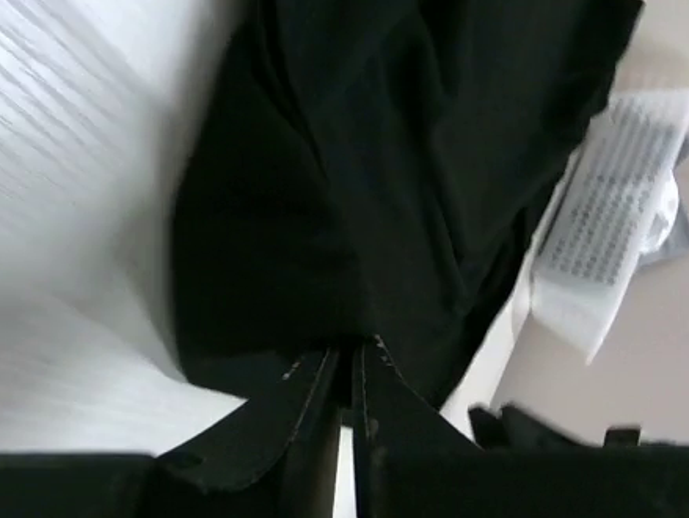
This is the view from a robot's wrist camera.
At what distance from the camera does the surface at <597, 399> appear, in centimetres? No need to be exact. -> 86
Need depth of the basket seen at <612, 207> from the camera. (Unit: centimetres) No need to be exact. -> 70
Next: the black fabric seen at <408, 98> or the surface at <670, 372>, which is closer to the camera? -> black fabric seen at <408, 98>
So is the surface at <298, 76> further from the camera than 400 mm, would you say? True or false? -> False.
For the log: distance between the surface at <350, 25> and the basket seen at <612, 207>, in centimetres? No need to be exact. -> 61
